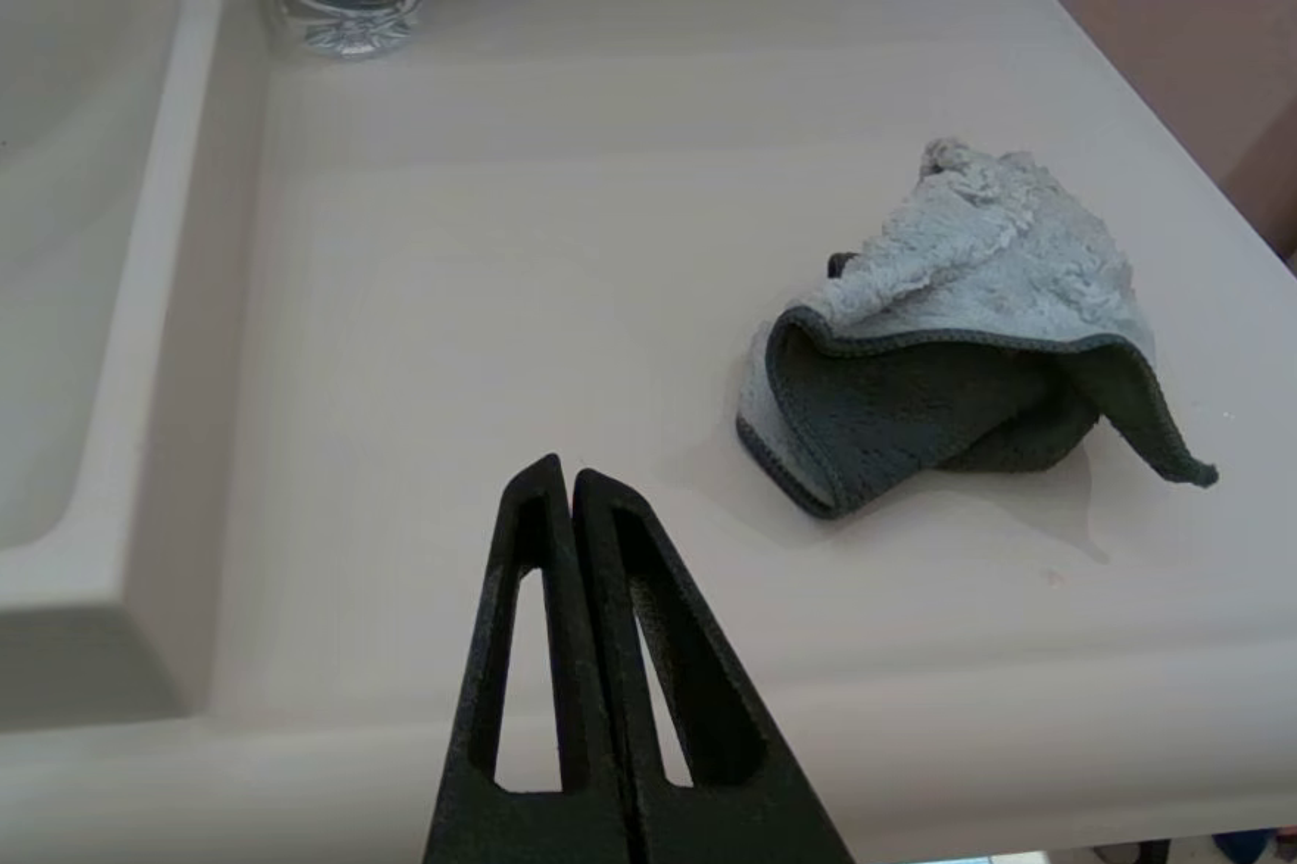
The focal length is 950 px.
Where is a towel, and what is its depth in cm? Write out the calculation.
Pixel: (959, 351)
Edges: (950, 138), (978, 470)
Apparent size = √((978 - 950)² + (470 - 138)²) = 333 px
Physical size ≈ 9.4 cm
Depth = focal length × physical size / apparent size = 950 × 9.4 / 333 = 26.8 cm
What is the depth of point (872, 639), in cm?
25.4
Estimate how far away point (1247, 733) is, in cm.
24.8
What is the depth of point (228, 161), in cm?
31.7
